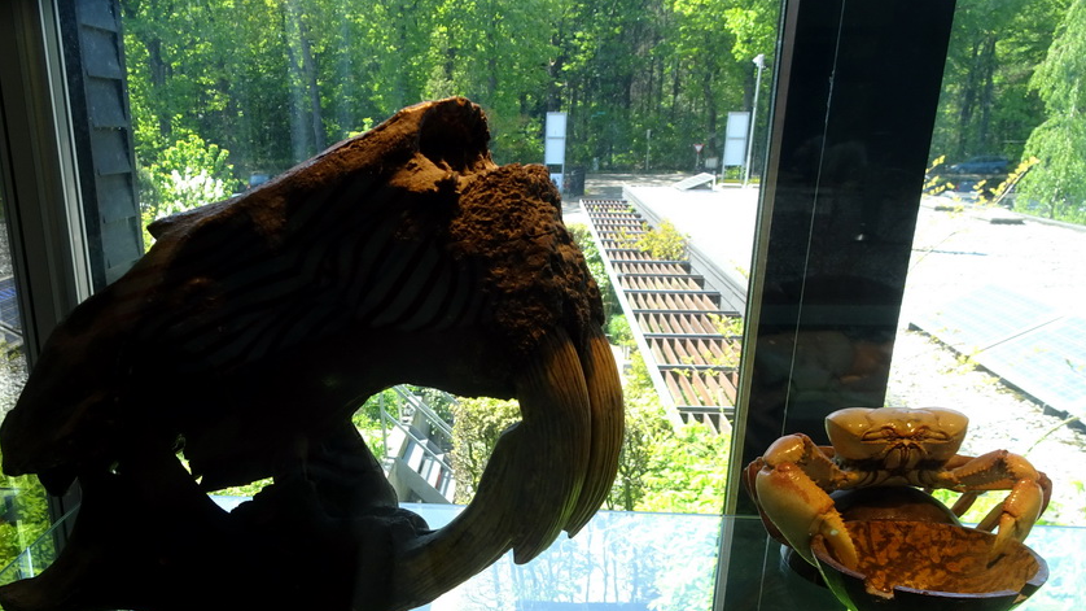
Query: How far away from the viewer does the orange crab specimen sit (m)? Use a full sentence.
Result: The picture puts the orange crab specimen at a depth of 0.432m.
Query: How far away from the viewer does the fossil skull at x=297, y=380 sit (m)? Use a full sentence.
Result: The picture puts the fossil skull at x=297, y=380 at a depth of 0.376m.
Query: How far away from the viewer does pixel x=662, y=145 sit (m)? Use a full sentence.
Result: The picture puts pixel x=662, y=145 at a depth of 0.522m.
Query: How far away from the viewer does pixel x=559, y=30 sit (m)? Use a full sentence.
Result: The picture puts pixel x=559, y=30 at a depth of 0.510m.
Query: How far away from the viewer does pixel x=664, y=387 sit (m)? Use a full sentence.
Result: The picture puts pixel x=664, y=387 at a depth of 0.600m.
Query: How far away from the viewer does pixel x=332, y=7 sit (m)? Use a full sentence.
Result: The picture puts pixel x=332, y=7 at a depth of 0.506m.
